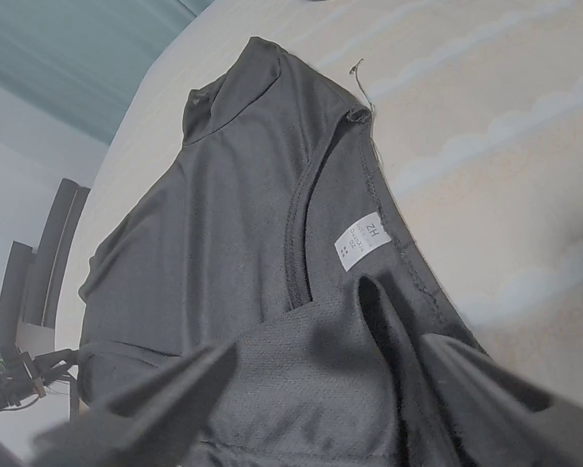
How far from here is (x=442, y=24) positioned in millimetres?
143

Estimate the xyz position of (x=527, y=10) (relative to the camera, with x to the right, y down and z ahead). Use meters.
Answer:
(0.162, -0.155, 0.099)

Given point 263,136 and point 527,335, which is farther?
point 263,136

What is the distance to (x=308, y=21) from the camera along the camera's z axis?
262 mm

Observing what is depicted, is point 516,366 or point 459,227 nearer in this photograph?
point 516,366

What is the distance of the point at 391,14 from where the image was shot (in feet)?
0.590

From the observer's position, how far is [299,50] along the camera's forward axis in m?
0.248

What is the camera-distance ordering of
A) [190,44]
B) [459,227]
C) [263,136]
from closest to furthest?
1. [459,227]
2. [263,136]
3. [190,44]

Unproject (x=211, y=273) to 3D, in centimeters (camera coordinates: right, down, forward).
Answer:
(-6.7, 3.4, 21.7)

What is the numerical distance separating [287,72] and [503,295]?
0.801 ft

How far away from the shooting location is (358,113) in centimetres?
15.9

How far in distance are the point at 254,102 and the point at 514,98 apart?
0.770 feet

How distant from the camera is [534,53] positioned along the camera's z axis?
0.312 ft

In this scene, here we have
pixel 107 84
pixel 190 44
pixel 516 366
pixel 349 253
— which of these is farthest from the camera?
pixel 107 84

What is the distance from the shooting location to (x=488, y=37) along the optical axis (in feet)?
0.385

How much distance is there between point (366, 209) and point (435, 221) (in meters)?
0.040

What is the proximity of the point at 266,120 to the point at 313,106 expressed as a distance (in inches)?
2.30

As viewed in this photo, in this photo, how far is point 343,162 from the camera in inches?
6.44

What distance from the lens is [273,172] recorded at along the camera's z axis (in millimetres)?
202

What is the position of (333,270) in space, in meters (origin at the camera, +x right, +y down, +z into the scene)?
(0.024, 0.021, 0.147)

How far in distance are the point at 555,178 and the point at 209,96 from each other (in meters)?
0.364

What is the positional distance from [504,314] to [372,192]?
93mm

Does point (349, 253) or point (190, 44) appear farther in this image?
point (190, 44)
